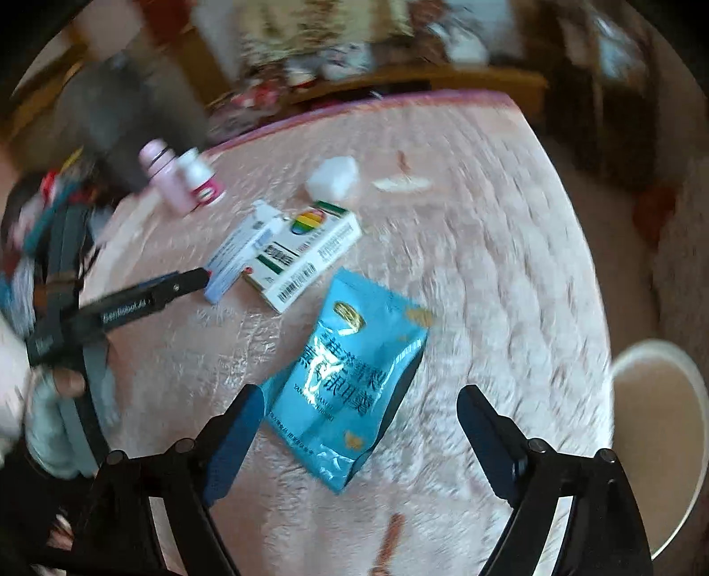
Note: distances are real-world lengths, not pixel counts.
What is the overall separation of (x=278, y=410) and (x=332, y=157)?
0.35m

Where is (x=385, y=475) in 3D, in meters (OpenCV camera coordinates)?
(0.017, 0.103, 0.126)

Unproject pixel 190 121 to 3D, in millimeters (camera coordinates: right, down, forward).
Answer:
(-1316, -1397, 1647)

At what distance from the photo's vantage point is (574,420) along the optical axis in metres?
0.11

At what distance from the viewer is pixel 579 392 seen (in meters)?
0.12

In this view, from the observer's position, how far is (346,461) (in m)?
0.13

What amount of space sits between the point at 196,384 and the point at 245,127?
153.9 centimetres

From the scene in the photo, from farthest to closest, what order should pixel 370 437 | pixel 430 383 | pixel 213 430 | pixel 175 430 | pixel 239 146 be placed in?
pixel 239 146 → pixel 175 430 → pixel 430 383 → pixel 370 437 → pixel 213 430

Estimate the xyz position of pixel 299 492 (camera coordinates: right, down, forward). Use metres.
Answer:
(-0.034, 0.123, 0.131)

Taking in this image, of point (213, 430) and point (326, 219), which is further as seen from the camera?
point (326, 219)

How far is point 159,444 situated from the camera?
0.569 feet

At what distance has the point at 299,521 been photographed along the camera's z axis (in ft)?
0.39

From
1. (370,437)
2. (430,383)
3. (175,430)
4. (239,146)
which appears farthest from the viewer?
(239,146)

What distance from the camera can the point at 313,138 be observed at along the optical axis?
463 mm

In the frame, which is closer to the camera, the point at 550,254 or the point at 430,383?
the point at 430,383

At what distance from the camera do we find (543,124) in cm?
103.9

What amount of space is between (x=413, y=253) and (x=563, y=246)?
133 millimetres

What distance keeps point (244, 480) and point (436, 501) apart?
0.12m

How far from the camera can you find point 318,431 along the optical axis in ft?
0.46

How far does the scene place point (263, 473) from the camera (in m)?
0.14

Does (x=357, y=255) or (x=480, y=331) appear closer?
(x=480, y=331)

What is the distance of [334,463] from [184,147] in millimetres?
2690

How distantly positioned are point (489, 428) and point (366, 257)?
174 millimetres
